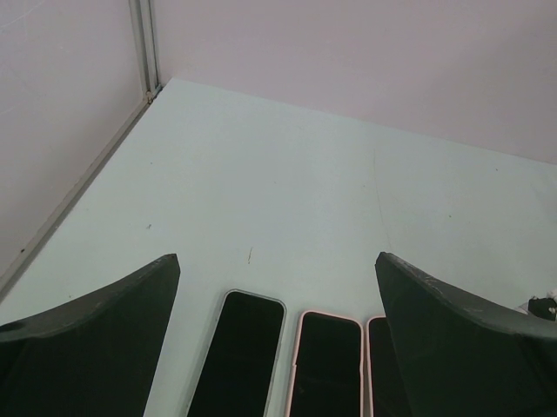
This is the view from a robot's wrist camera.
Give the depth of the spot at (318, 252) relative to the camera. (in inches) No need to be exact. 18 inches.
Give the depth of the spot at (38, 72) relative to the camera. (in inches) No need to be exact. 16 inches.
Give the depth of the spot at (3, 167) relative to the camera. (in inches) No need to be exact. 15 inches.
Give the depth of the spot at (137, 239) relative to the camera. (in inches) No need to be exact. 17 inches.
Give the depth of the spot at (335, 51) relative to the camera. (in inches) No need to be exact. 24 inches.
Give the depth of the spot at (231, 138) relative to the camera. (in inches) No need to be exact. 23 inches.
